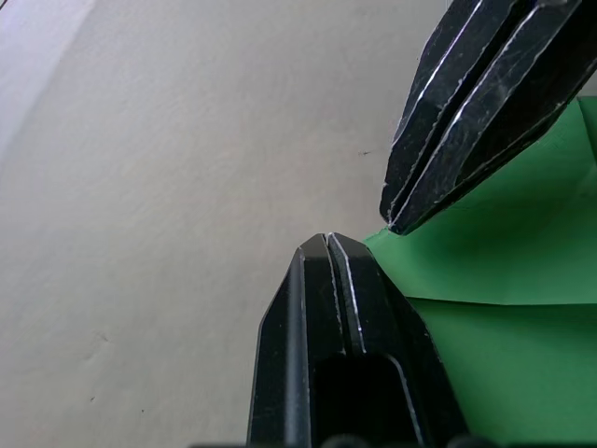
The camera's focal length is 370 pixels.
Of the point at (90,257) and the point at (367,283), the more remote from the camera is the point at (90,257).
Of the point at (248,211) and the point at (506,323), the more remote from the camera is the point at (248,211).
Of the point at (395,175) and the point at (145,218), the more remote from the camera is the point at (145,218).
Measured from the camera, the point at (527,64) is six centimetres away.
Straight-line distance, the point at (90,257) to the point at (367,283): nine centimetres.
